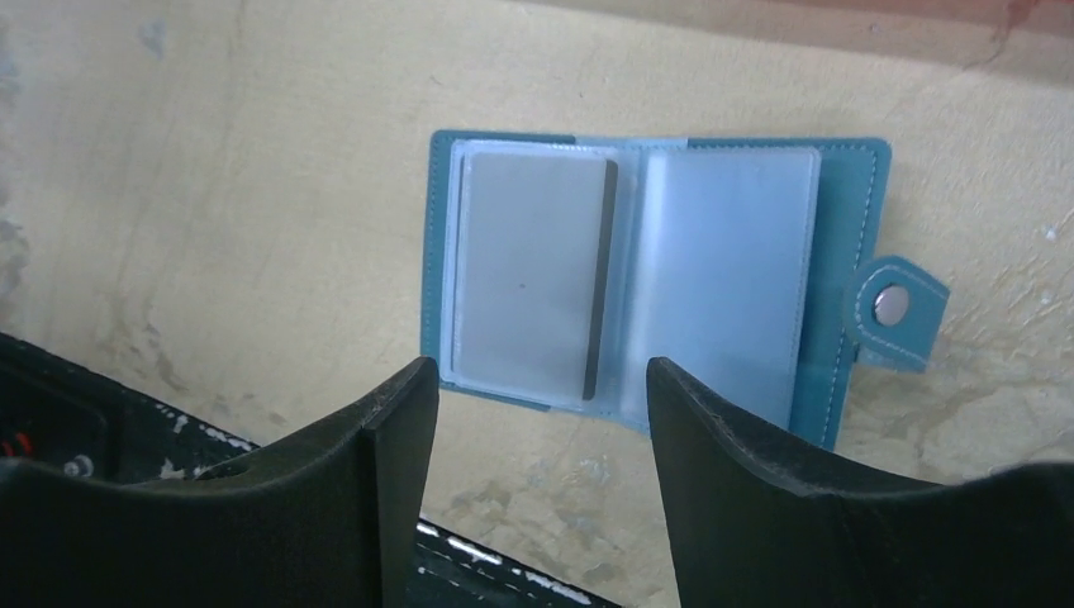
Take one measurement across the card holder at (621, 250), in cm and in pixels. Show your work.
Actual size ~ 10.3 cm
Edge pixels: (643, 430), (660, 139)
Size in the image = sqrt((660 - 643)**2 + (430 - 139)**2) = 291 px
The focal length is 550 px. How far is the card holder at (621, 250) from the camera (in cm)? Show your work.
Distance = focal length * actual size / size in the image = 550 * 10.3 / 291 = 19.5 cm
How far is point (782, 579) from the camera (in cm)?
6.5
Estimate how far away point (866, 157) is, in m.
0.15
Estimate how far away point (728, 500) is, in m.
0.08
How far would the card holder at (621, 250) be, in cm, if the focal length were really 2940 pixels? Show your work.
Distance = focal length * actual size / size in the image = 2940 * 10.3 / 291 = 104.1 cm
